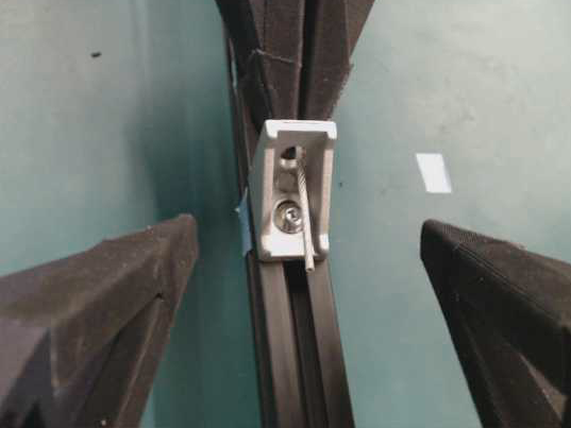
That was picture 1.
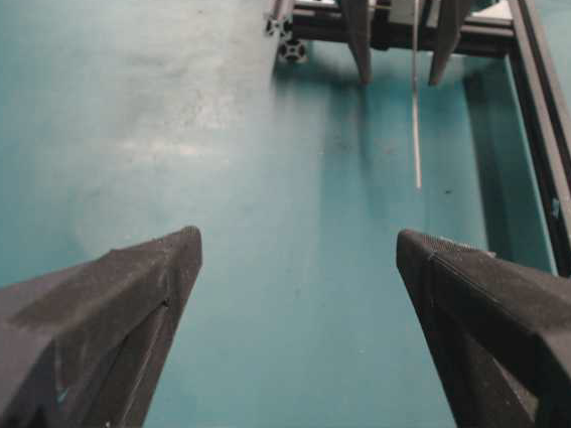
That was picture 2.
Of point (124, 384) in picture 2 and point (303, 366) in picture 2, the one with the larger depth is point (303, 366) in picture 2.
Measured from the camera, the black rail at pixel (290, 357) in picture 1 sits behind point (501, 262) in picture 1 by forty-eight millimetres.
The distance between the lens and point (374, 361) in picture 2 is three hundred three millimetres.
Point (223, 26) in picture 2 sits four hundred ninety-one millimetres from the camera.
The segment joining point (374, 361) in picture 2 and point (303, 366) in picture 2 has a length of thirty-four millimetres.
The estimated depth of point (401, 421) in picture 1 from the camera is two hundred five millimetres.
